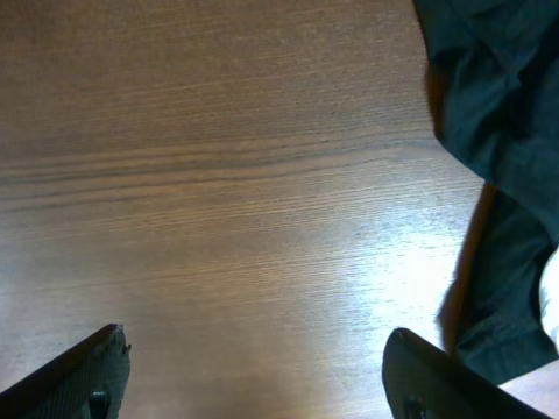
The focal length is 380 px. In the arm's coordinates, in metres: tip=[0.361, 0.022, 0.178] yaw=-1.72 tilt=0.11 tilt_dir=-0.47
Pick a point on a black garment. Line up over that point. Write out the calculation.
Black garment: pixel (531, 56)
Where the gripper would land: (247, 173)
Gap right in the image ≈ 0.181 m
Gap up in the image ≈ 0.080 m
Image right, in the arm's axes = (cos(yaw), sin(yaw)) = (cos(-1.72), sin(-1.72)) = (-0.149, -0.989)
Image up, in the arm's axes = (-sin(yaw), cos(yaw)) = (0.989, -0.149)
Move = gap right × image right + gap up × image up = 0.181 × (-0.149, -0.989) + 0.080 × (0.989, -0.149) = (0.052, -0.191) m
Target = tip + move = (0.361, 0.022) + (0.052, -0.191) = (0.413, -0.169) m
Distance to move = √(0.052² + (-0.191)²) = 0.198 m
Already lined up (within 0.02 m)? 0.198 ≥ 0.02, so no
